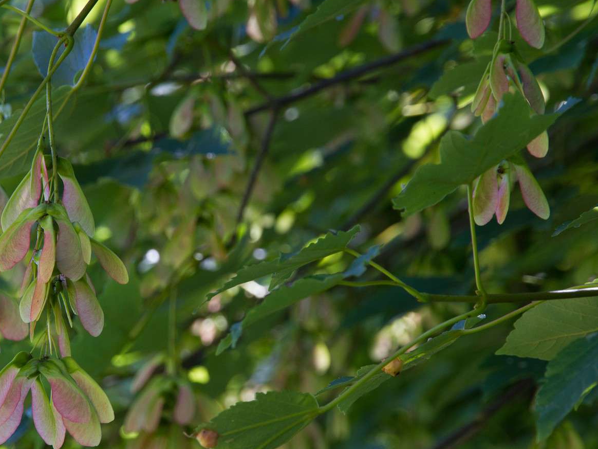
> How far away from the viewer does the green stem at (x=522, y=297) sit in millimeters? Answer in a sentence.
The green stem at (x=522, y=297) is at a depth of 472 millimetres.
> depth of the cluster of hanging samaras at (x=36, y=305)
[millimeters] Answer in a sentence.
The cluster of hanging samaras at (x=36, y=305) has a depth from the camera of 441 millimetres.
> From this vantage point, how far off is the surface at (x=67, y=259) in millimeters? Answer in a sentence.
Measured from the camera, the surface at (x=67, y=259) is 448 millimetres away.
> What's the 3D distance the cluster of hanging samaras at (x=36, y=305) to the green stem at (x=522, y=297) in millimeters? Answer in a sentence.
The segment joining the cluster of hanging samaras at (x=36, y=305) and the green stem at (x=522, y=297) has a length of 185 millimetres.
> Depth order question: does the surface at (x=150, y=440) come after the surface at (x=59, y=245) going away from the camera? Reply YES or NO.
YES
> Checking: how far is the surface at (x=246, y=426) from my camera right now in millimeters? Answer in a sentence.
Along the camera's viewing axis, the surface at (x=246, y=426) is 483 millimetres out.
